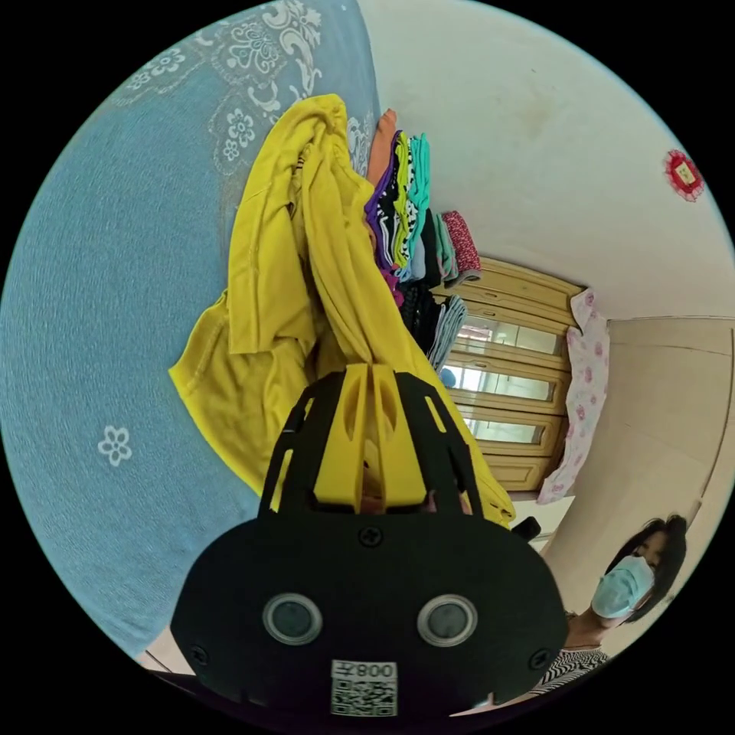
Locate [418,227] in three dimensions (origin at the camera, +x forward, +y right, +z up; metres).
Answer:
(0.597, 0.153, 0.476)

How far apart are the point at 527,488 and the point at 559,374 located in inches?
49.38

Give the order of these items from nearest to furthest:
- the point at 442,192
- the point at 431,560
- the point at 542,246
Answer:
1. the point at 431,560
2. the point at 442,192
3. the point at 542,246

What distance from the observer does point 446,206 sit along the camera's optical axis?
3.426 feet

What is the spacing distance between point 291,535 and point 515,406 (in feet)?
7.114

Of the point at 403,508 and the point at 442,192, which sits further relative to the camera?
the point at 442,192

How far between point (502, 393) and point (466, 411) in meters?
0.382

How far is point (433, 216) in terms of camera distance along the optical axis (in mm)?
1007

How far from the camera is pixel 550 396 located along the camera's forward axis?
1660 millimetres

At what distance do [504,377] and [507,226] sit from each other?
48.15 inches

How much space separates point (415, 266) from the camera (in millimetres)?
1023

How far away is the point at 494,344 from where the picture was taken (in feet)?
5.447

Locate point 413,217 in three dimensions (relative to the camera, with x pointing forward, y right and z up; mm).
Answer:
(532, 123, 459)

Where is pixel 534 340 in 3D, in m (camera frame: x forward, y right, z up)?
(1.620, 1.476, 0.303)

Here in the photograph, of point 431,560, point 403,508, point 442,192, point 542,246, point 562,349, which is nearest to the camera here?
point 431,560

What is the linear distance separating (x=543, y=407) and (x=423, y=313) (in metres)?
1.658

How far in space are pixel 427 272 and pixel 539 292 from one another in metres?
1.291

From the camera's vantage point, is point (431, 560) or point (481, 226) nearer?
point (431, 560)

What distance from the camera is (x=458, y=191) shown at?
0.874 meters

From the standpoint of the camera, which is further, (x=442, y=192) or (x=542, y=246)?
(x=542, y=246)

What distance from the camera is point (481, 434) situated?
1776 mm

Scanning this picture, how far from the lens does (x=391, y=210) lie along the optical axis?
521mm

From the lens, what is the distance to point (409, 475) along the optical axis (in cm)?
6.8
